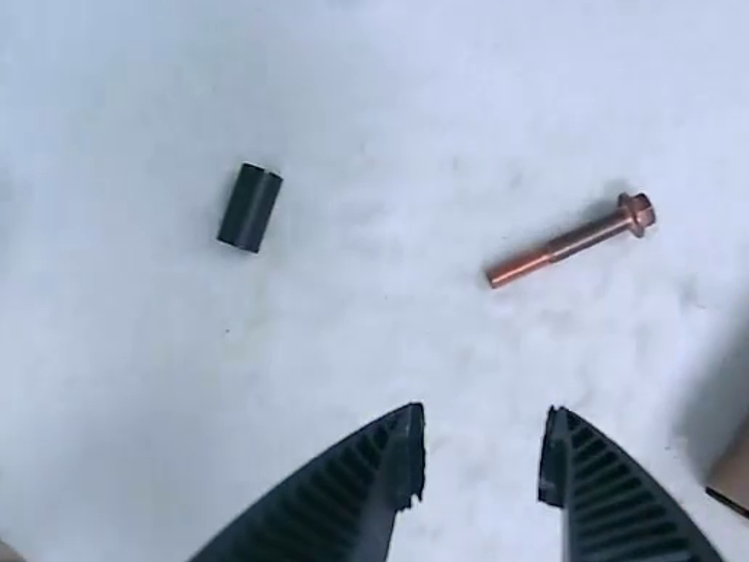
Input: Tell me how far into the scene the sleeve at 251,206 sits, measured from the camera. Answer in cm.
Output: 26.3 cm
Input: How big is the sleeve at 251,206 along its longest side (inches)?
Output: 1.3 in
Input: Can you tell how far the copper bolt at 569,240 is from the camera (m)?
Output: 0.265 m
